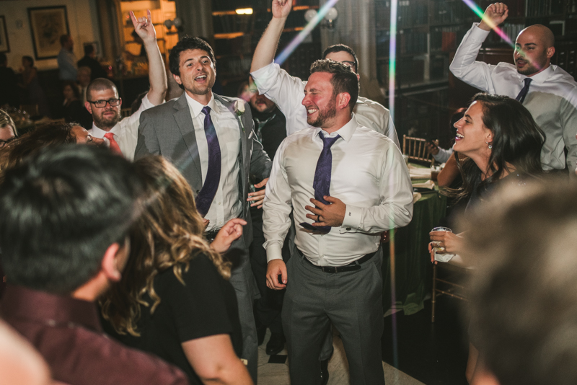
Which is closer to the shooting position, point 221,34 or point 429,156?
point 429,156

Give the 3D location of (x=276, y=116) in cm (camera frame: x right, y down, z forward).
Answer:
(-9, -57, 339)

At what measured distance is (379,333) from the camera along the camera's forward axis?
206cm

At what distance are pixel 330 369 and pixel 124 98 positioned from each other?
308 inches

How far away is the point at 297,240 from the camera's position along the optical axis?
2.17 metres

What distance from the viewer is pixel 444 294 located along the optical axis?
3.43 meters

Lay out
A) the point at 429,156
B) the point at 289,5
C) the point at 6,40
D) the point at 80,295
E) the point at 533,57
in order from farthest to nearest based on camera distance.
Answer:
the point at 6,40 > the point at 429,156 > the point at 533,57 > the point at 289,5 > the point at 80,295

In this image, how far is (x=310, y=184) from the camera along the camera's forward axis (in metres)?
2.06

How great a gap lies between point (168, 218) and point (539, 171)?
1647 mm

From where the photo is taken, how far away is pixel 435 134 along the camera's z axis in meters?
7.14

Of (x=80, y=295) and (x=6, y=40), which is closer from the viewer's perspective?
(x=80, y=295)

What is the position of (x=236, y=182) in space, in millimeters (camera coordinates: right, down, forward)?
(-274, -52, 2418)

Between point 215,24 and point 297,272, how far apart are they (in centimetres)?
655

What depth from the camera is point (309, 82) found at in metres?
2.12

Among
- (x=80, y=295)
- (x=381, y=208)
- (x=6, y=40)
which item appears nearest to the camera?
(x=80, y=295)

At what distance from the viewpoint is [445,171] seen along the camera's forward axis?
303 cm

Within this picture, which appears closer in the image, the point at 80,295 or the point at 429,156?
the point at 80,295

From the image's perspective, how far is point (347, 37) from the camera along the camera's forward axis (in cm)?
637

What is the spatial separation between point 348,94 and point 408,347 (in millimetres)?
1697

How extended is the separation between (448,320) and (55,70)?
10950 millimetres

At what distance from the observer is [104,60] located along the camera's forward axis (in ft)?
34.4

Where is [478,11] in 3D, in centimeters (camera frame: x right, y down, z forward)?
(248, -237, 594)

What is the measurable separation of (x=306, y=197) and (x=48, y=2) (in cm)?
1183
